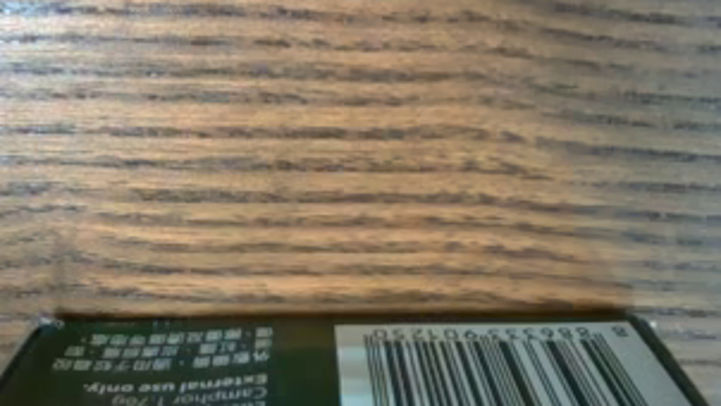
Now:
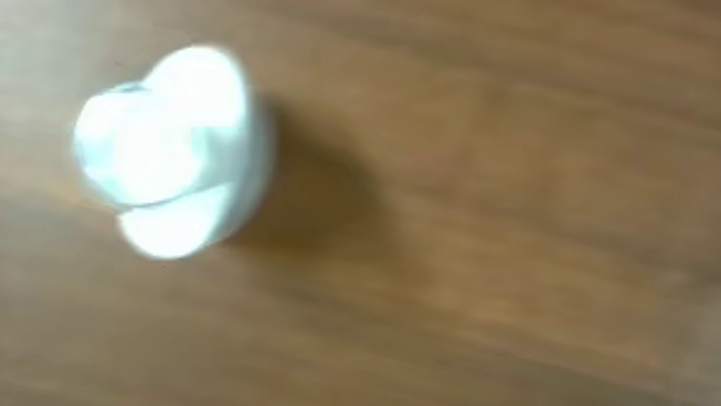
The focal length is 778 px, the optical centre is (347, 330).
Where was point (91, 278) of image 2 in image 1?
out of view
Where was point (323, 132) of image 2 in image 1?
out of view
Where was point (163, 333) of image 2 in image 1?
out of view
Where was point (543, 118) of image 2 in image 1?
out of view
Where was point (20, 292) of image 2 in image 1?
out of view
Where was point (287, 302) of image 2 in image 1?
out of view
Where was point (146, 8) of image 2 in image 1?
out of view
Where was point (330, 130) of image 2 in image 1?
out of view
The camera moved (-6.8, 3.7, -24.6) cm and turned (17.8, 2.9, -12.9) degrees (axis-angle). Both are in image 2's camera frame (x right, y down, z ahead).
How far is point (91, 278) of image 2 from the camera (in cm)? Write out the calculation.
Same point in image 1: out of view, so can't triangulate
Depth by eye ≈ 32.4 cm
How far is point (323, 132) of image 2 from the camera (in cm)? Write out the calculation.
Same point in image 1: out of view, so can't triangulate
Depth by eye ≈ 31.4 cm
